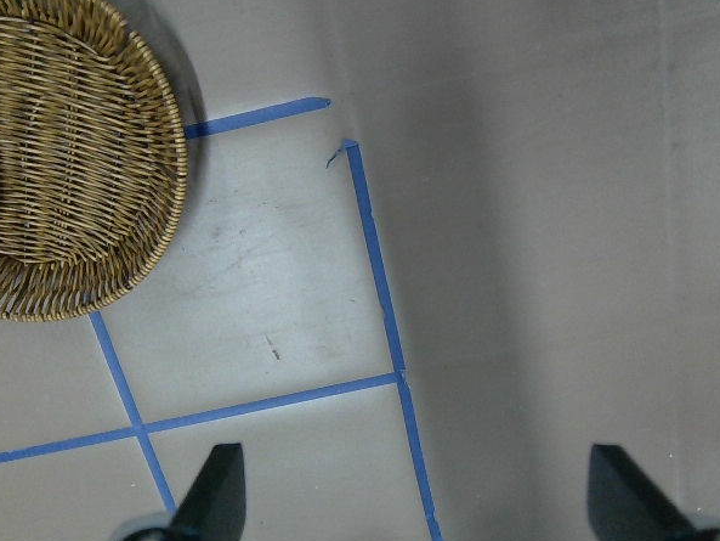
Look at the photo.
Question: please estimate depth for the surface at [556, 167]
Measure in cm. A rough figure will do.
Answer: Close to 44 cm.

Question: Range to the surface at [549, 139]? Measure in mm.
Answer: 432 mm or so.

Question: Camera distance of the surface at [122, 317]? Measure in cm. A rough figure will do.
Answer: 47 cm, roughly.

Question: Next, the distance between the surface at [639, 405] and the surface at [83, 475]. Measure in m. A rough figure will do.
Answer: Roughly 0.51 m in a straight line.

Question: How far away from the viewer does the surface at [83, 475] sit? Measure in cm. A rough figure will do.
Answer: It's about 53 cm away.

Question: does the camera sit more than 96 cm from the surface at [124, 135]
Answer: no

